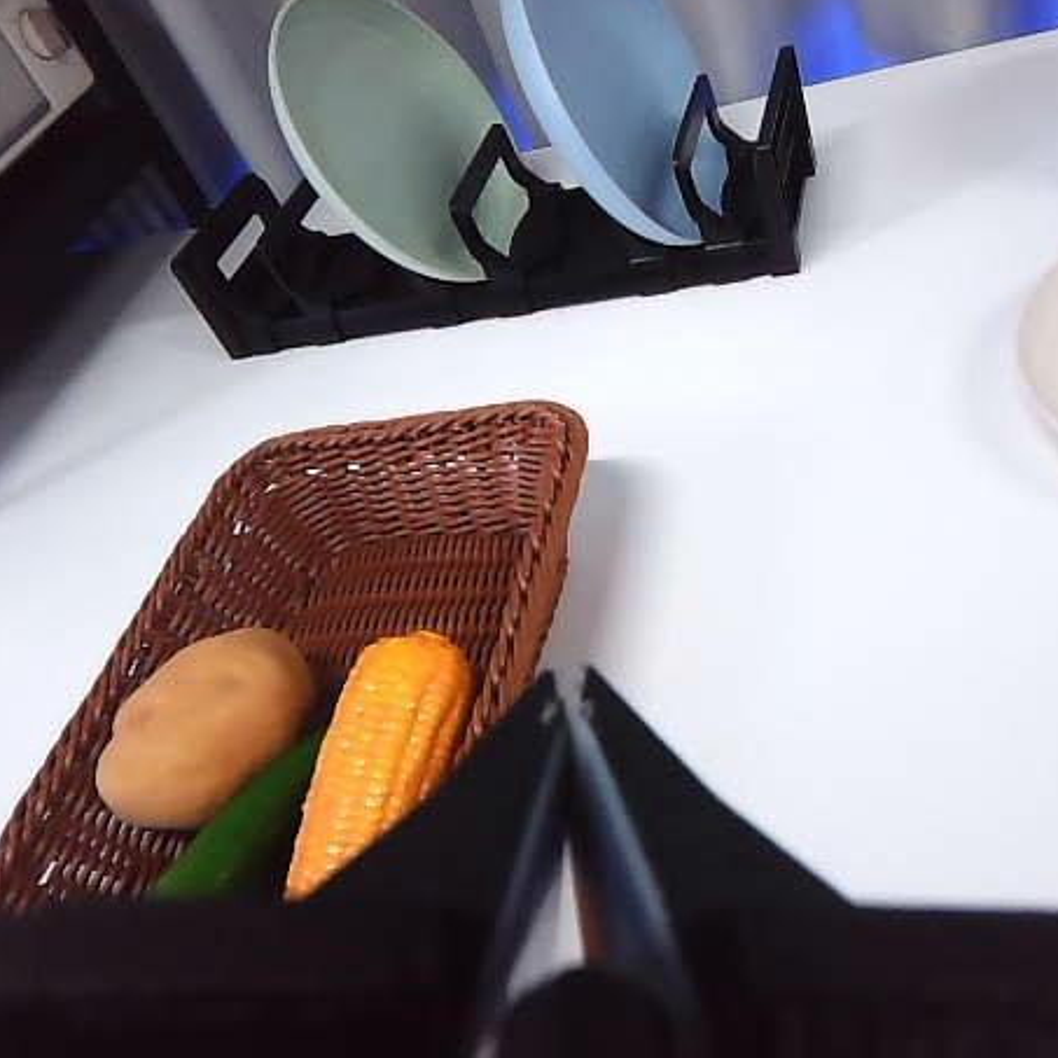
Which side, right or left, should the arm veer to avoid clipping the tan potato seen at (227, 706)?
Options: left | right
right
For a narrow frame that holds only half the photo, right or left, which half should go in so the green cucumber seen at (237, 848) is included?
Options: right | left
left
